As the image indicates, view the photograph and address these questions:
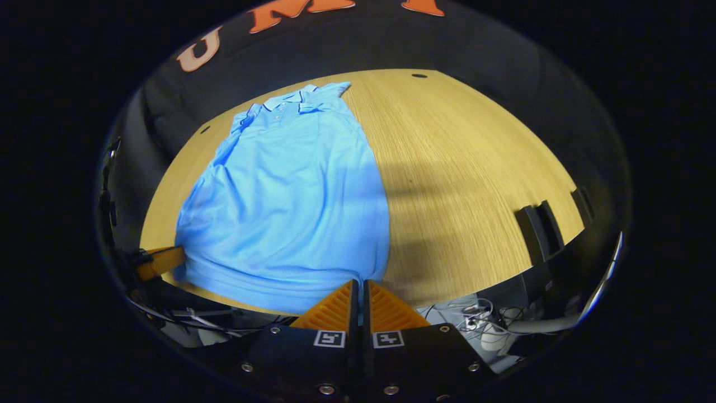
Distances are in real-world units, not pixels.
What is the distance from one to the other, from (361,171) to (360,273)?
0.400 feet

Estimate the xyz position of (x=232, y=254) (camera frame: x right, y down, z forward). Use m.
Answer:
(-0.138, 0.060, 0.153)

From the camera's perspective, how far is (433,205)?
0.169 meters

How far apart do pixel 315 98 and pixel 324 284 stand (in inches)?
16.21

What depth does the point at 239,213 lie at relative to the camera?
180 mm

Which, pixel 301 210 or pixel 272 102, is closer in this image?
pixel 301 210

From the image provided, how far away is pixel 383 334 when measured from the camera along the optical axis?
0.062 metres

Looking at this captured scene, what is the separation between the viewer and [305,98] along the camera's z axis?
344 mm

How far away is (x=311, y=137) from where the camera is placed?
24.6 cm

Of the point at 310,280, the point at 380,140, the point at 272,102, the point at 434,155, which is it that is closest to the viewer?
the point at 310,280

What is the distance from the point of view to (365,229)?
162 millimetres

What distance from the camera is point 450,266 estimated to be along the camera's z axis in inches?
5.38

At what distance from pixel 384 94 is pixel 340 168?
10.53 inches

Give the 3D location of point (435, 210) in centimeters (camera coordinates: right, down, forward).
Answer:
(7.5, 0.4, 16.6)

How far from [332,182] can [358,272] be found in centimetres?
10.8

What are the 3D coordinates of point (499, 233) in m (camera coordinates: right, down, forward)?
(0.145, 0.032, 0.143)

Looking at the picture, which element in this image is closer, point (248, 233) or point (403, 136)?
point (248, 233)

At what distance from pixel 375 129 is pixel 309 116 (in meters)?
0.139

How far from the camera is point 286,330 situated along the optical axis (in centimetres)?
6.2

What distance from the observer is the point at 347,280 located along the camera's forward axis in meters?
0.140

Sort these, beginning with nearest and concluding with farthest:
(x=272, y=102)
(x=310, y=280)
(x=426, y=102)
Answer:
1. (x=310, y=280)
2. (x=426, y=102)
3. (x=272, y=102)

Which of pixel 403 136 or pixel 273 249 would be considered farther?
pixel 403 136

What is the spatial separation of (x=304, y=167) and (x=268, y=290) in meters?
0.165
